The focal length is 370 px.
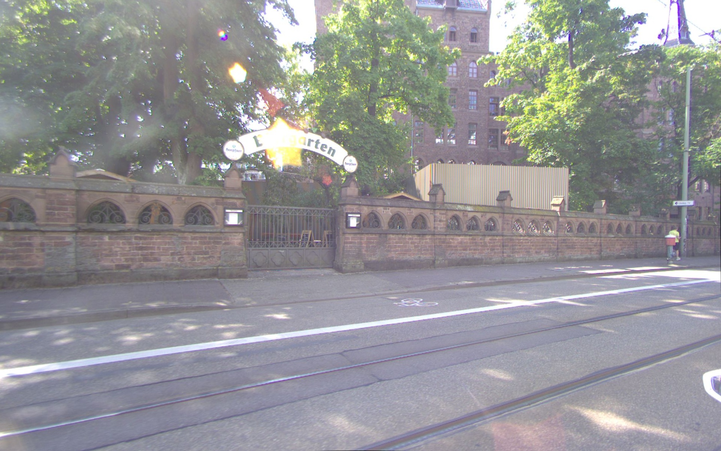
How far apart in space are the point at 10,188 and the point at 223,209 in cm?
412

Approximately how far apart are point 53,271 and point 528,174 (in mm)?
19332

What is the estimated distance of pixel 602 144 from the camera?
63.6ft

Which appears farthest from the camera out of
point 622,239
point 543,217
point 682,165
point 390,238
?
point 682,165

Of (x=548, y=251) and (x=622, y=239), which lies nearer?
(x=548, y=251)

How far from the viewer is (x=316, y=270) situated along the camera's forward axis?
10881mm

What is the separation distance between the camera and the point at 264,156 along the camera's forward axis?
1041 inches

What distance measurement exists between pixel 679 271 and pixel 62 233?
774 inches

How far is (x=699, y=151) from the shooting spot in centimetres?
2632

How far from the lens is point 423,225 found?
1308 cm

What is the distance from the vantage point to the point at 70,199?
795cm

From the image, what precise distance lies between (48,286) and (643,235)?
25.9 meters

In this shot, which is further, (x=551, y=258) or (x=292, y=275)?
(x=551, y=258)

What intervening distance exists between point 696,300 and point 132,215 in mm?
12713

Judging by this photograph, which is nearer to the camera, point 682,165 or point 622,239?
point 622,239

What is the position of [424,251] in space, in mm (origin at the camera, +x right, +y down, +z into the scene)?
(2165, 798, 12970)

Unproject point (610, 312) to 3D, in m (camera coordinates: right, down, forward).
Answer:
(4.47, 1.48, 6.71)

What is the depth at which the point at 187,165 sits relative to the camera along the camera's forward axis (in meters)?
11.5

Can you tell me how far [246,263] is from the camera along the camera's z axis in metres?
10.5

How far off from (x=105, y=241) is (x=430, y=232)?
942cm

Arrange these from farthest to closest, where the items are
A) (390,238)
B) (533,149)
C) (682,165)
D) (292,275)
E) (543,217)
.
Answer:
(682,165)
(533,149)
(543,217)
(390,238)
(292,275)

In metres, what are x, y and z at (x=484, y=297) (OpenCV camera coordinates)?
(2.66, 1.46, 8.14)

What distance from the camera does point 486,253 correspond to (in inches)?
569
